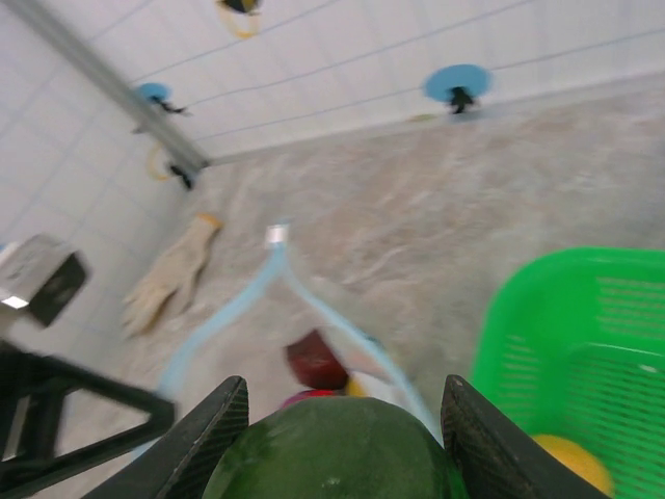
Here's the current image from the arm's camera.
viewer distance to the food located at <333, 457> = 79 millimetres.
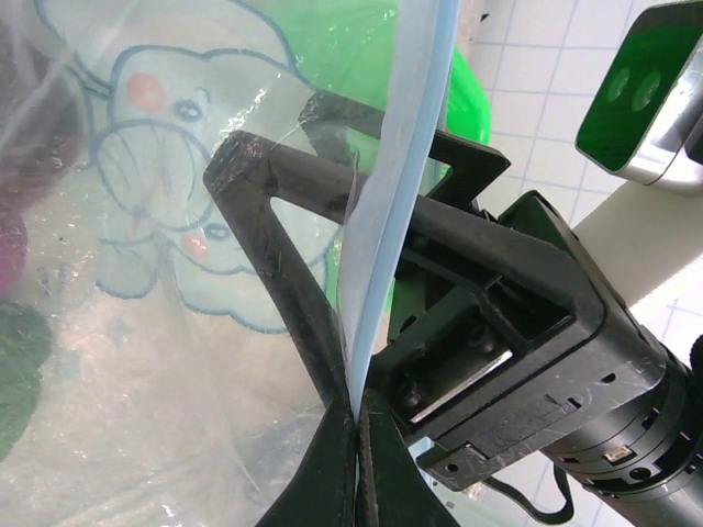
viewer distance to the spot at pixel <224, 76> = 319 millimetres.
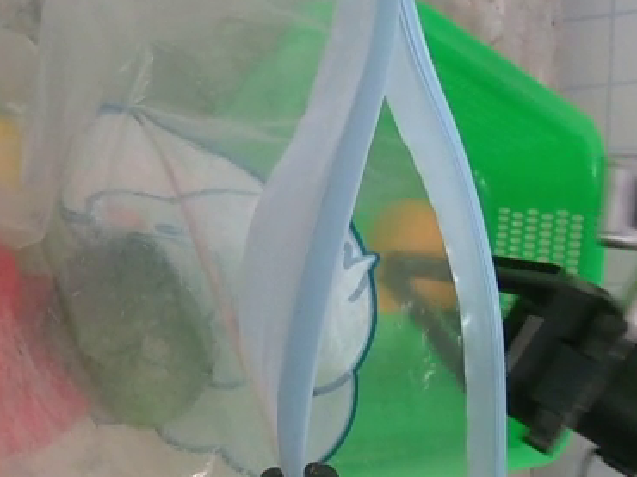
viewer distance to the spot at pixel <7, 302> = 284 millimetres.
